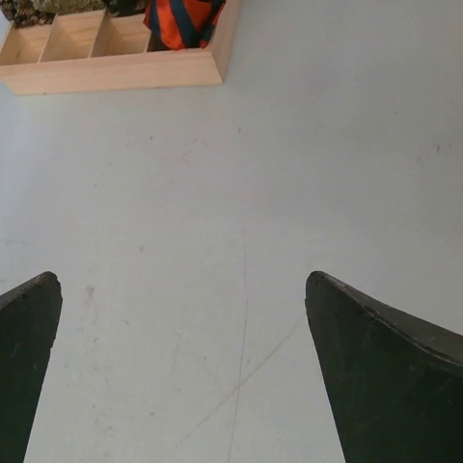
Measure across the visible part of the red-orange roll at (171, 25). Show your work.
Real span ≈ 7.6 cm
Edge pixels: (146, 25), (215, 25)
Span in the image = 215 - 146 = 69 px
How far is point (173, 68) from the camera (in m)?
0.473
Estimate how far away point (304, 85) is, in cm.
44.8
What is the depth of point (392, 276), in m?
0.352
